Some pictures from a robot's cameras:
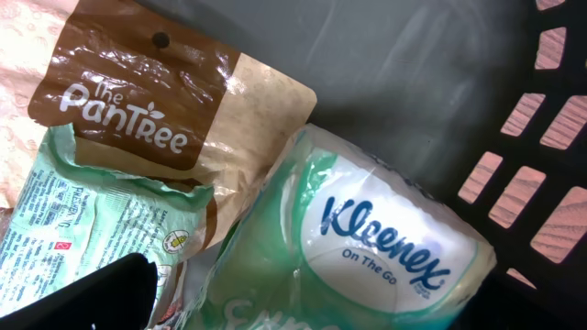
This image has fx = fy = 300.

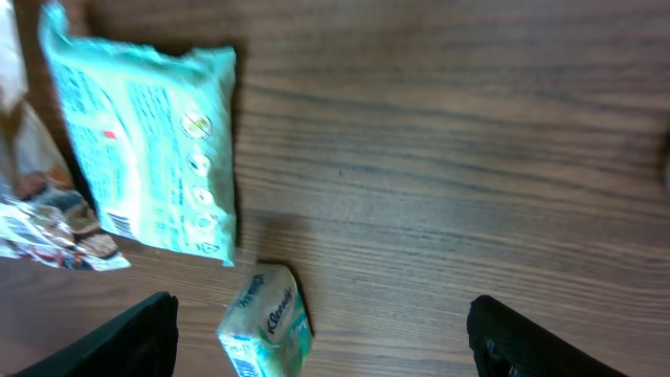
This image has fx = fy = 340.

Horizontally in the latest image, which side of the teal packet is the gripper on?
right
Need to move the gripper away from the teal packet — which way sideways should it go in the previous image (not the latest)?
right
